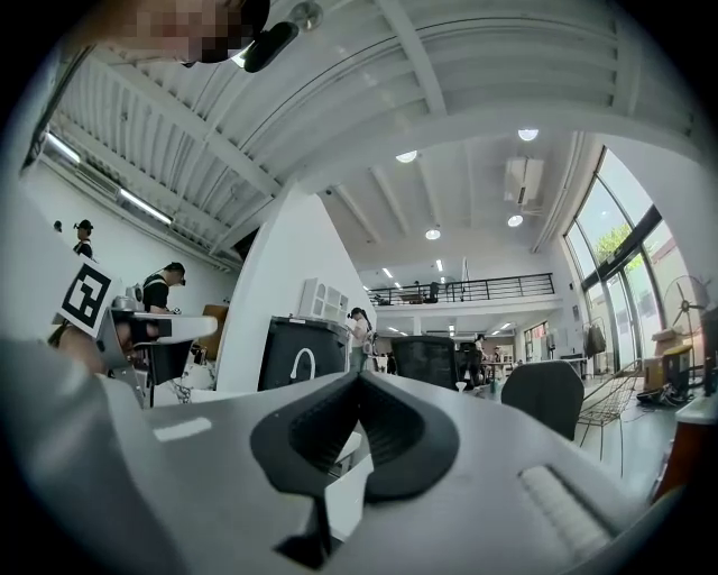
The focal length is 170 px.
Pick the nearer of the spot at pixel (329, 298) and the spot at pixel (258, 299). the spot at pixel (258, 299)
How much farther than the spot at pixel (364, 364) is the spot at pixel (337, 191) from the camera (m)? No need to be exact. approximately 2.8m
Compared to the spot at pixel (334, 274), how much farther from the lens is the spot at pixel (460, 298) (m)? No need to be exact. approximately 2.2m
How far back from the lens is the spot at pixel (224, 251) (m)? No need to be exact. approximately 2.9m
I need the actual distance from the spot at pixel (258, 299) to the spot at pixel (364, 364), not the on-screen one. Measure in m. No need to be exact. approximately 1.8m
How far apart are the spot at pixel (337, 191) and the spot at pixel (224, 251) in real space, point to point (m)? No need to be exact. approximately 3.8m
